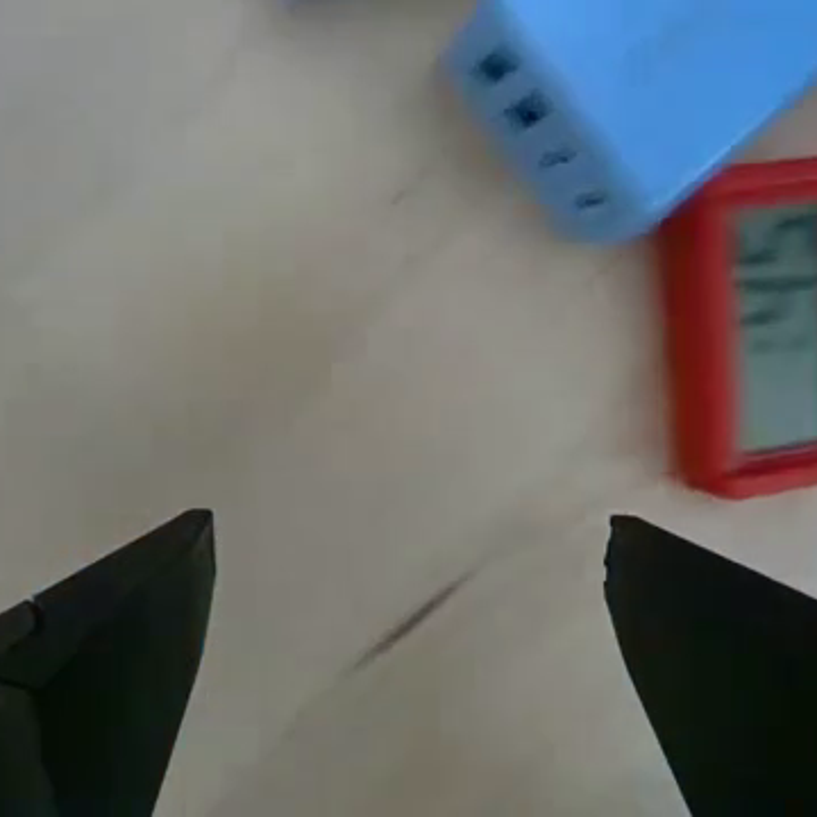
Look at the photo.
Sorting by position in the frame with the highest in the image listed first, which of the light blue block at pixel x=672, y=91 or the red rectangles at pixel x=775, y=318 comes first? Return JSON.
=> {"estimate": "the light blue block"}
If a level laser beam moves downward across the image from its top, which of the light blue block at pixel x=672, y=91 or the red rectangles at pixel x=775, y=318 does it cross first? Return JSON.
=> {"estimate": "the light blue block"}
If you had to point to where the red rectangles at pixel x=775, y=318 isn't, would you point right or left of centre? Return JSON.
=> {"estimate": "left"}
